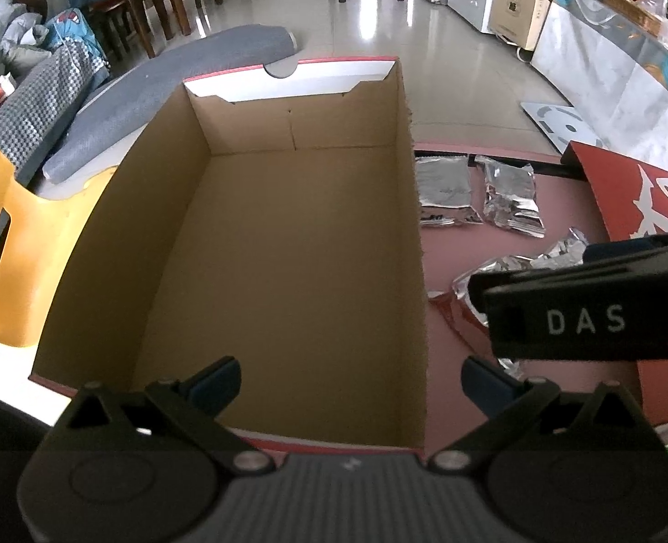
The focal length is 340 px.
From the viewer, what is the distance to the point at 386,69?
0.922ft

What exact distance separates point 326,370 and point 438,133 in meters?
0.73

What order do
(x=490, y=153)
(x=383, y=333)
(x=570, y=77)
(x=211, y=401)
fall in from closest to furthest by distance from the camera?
1. (x=211, y=401)
2. (x=383, y=333)
3. (x=490, y=153)
4. (x=570, y=77)

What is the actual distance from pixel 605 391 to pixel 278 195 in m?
0.33

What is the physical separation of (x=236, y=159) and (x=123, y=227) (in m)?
0.18

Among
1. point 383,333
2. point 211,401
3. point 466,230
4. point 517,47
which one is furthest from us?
point 517,47

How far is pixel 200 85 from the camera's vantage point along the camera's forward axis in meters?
0.30

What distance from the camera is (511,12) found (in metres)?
0.92

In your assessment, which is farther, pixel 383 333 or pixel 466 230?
pixel 466 230

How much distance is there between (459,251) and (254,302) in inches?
7.32

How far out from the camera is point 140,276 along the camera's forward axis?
27.4cm

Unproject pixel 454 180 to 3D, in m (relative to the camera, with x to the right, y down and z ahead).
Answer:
(0.114, -0.087, 0.302)

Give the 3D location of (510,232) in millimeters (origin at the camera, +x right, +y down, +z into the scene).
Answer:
(170, -39, 297)

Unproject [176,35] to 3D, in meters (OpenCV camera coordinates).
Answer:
(-0.972, -1.434, 1.530)

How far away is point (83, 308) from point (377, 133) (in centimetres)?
33.0

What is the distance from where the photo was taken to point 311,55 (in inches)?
42.66

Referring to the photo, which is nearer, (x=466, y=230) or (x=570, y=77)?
(x=466, y=230)

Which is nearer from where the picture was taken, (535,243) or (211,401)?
(211,401)

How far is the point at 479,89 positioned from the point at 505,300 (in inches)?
43.15

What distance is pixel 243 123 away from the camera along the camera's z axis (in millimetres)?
350

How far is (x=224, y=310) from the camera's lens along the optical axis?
0.931 ft

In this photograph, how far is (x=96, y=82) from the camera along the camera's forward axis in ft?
3.54

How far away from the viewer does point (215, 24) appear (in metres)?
1.52
